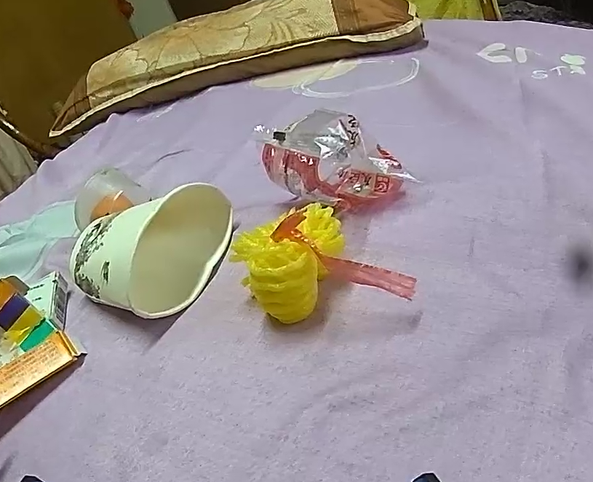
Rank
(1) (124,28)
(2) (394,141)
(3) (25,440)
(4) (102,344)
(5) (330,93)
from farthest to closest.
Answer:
(1) (124,28), (5) (330,93), (2) (394,141), (4) (102,344), (3) (25,440)

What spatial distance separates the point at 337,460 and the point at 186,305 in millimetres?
122

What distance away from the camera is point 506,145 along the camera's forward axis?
11.13 inches

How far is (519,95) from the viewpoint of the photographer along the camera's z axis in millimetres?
356

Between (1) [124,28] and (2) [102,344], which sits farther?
(1) [124,28]

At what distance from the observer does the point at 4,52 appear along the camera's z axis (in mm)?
1678

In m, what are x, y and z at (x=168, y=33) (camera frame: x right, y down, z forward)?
(-0.188, -0.347, 0.655)

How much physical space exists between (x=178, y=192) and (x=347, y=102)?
0.815 ft

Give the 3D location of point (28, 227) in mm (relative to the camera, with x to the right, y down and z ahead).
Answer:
(-271, -27, 405)

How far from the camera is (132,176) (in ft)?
1.36

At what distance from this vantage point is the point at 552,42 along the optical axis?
496 mm

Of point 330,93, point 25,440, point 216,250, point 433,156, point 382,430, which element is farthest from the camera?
point 330,93

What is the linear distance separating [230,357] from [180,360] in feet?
0.08

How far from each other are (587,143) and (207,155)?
30.9 cm

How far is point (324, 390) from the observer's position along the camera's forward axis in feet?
0.54

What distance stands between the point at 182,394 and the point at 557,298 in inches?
6.63

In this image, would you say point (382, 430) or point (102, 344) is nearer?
point (382, 430)

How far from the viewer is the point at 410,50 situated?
1.816 ft

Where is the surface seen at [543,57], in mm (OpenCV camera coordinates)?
(294, -234, 446)

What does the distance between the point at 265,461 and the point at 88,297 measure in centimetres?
17.6

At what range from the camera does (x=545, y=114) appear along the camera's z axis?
31.5 centimetres

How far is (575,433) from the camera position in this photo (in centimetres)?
12.1

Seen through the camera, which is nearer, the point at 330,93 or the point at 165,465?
the point at 165,465
